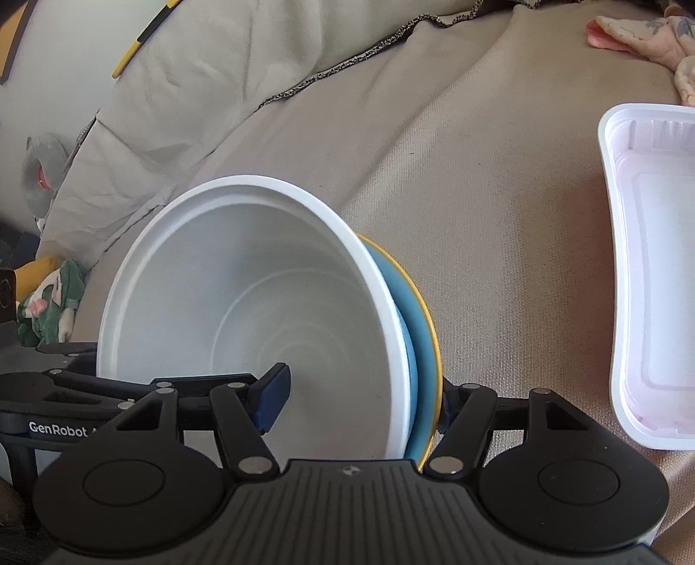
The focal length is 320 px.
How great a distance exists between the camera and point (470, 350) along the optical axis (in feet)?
0.536

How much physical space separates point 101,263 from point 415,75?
3.416ft

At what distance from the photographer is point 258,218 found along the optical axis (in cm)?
11.5

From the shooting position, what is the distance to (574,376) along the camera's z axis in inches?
5.01

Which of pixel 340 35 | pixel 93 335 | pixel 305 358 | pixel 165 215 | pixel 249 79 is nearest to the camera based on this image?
pixel 165 215

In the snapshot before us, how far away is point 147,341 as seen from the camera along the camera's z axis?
0.127 m

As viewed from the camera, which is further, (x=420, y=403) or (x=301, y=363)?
(x=301, y=363)

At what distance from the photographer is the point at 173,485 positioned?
0.044m

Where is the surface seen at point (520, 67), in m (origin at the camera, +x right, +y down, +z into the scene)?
(0.153, -0.205, 0.208)

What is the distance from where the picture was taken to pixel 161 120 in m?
0.510

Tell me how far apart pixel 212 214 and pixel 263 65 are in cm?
46.7

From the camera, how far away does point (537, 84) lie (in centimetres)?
19.4

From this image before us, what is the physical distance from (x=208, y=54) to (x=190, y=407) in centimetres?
57.7

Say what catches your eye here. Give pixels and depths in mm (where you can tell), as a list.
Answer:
- white plastic tray [652,278]
- plate [424,348]: 95 mm

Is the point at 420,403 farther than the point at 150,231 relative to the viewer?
No

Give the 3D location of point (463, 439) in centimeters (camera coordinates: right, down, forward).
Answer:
(2.5, 3.2, 6.3)

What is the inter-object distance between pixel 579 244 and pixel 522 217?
3.9cm

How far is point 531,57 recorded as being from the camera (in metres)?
0.206
